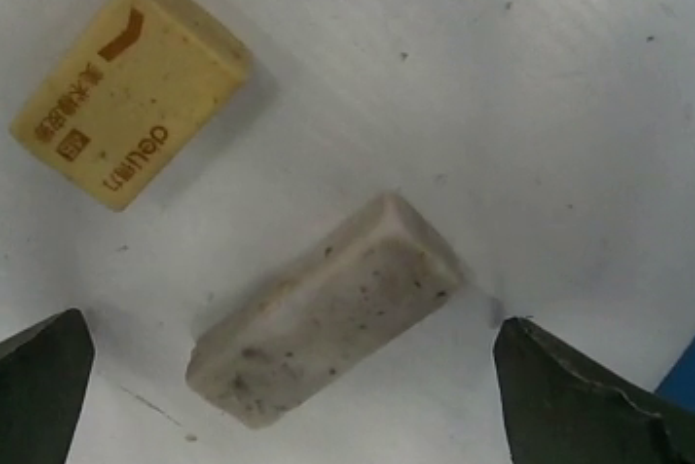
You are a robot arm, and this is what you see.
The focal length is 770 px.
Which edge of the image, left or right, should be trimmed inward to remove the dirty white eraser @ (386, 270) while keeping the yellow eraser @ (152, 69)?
right
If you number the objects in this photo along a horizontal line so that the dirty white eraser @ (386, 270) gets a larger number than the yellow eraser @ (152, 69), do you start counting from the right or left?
left
